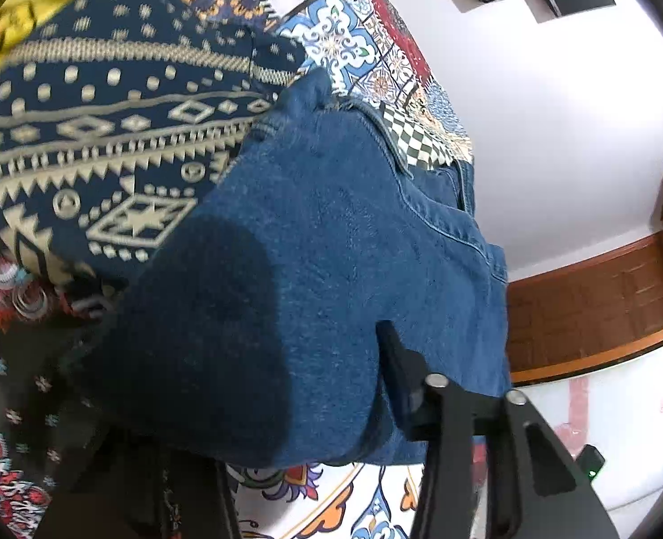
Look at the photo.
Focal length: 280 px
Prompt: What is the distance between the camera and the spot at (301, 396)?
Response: About 0.073 m.

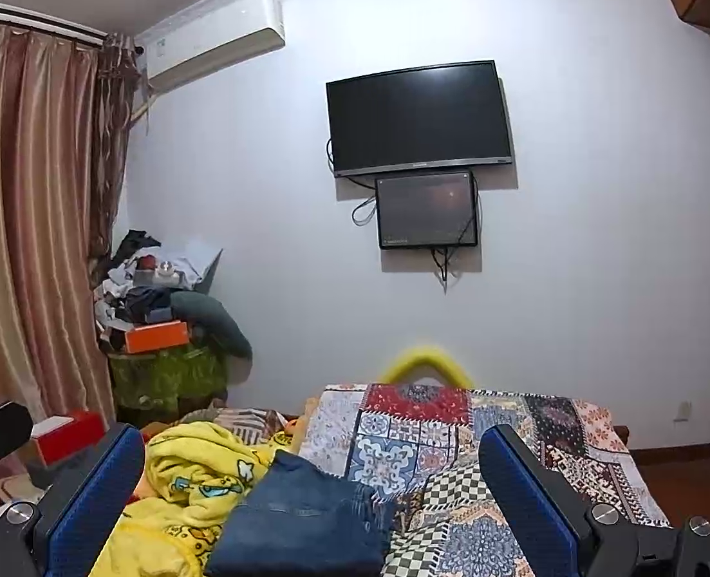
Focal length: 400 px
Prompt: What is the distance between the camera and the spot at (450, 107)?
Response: About 1.419 m.

